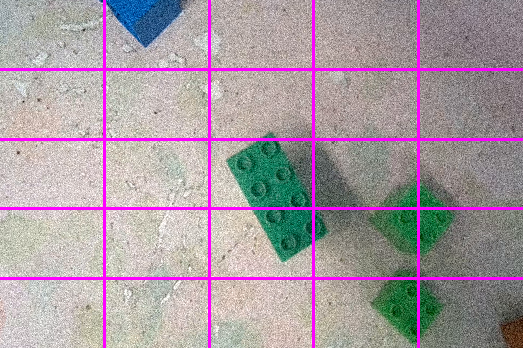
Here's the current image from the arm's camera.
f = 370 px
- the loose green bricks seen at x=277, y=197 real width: 3.2cm
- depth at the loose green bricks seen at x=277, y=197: 20.9cm
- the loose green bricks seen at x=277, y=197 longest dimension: 6.3cm
